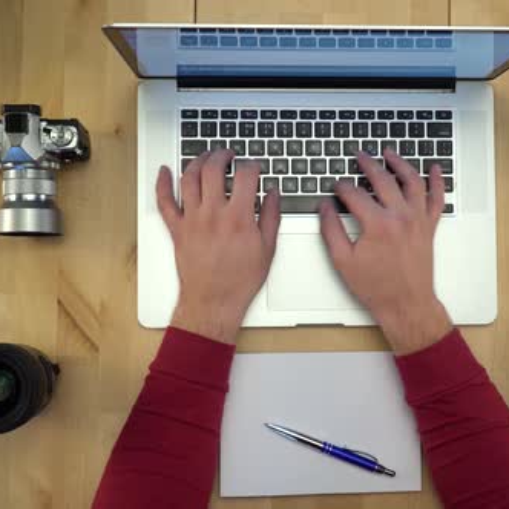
The real width of the notepad at x=318, y=414 is roughly 19.4 centimetres.
Edge to edge, the blue ballpoint pen at x=333, y=449 spans 1.0 centimetres.
The range from the camera to the blue ballpoint pen at x=333, y=449 is 76.7 centimetres.
The breadth of the laptop at x=319, y=143 is about 35.4 centimetres.
